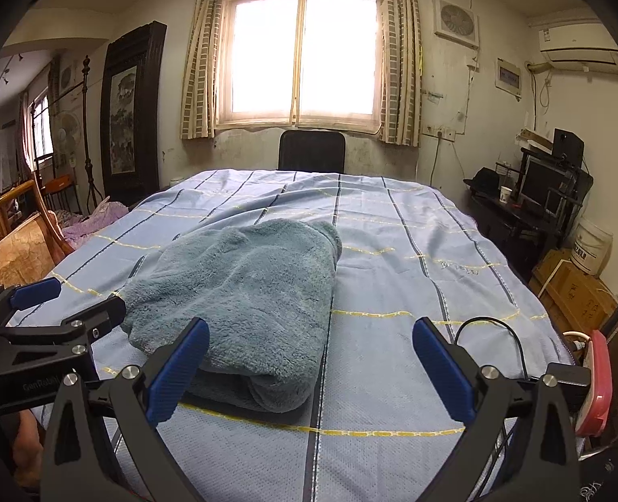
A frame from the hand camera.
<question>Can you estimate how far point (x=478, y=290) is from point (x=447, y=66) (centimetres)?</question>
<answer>163.4</answer>
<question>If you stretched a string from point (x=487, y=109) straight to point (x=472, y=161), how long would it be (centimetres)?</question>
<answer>42.6</answer>
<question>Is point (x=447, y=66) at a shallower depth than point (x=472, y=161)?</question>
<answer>Yes.</answer>
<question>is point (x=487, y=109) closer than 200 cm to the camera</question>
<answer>Yes.</answer>
